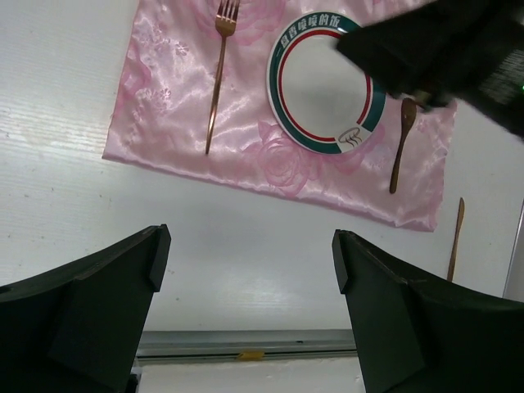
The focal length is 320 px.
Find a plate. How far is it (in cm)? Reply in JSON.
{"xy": [323, 86], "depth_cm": 47.6}
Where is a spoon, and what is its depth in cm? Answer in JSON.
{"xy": [401, 143], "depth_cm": 53.8}
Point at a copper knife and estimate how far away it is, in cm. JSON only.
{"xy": [455, 237], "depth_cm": 62.1}
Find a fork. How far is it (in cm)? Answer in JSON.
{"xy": [217, 82], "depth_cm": 41.8}
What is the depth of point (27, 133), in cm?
35.7
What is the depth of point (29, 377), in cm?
7.0
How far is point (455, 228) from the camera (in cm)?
61.8
